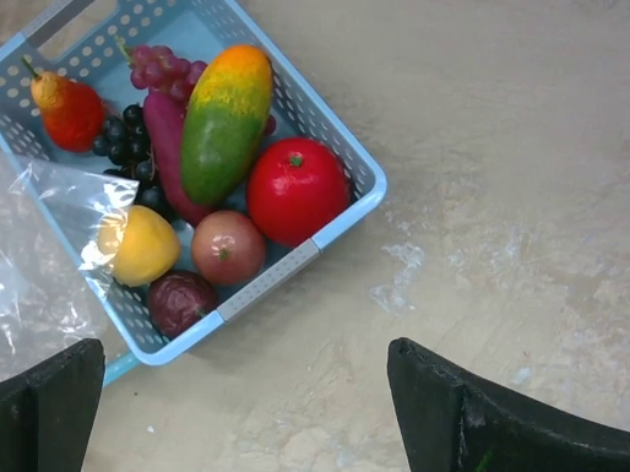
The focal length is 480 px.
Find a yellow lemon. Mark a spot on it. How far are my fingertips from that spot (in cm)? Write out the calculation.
Where the fingertips would meet: at (244, 349), depth ≈ 15.0 cm
Yellow lemon: at (144, 243), depth ≈ 35.0 cm
Ahead = object depth − fingertip depth = 35.0 − 15.0 = 20.0 cm
Right of the fingertips ≈ -7.5 cm
Down from the fingertips ≈ -5.6 cm
Total distance = √(ahead² + right² + down²) = √(20.0² + (-7.5)² + (-5.6)²) = 22.1 cm
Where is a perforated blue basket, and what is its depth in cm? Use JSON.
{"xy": [197, 27], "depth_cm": 44.8}
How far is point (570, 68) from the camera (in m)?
0.383
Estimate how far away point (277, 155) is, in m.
0.343
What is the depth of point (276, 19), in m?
0.440
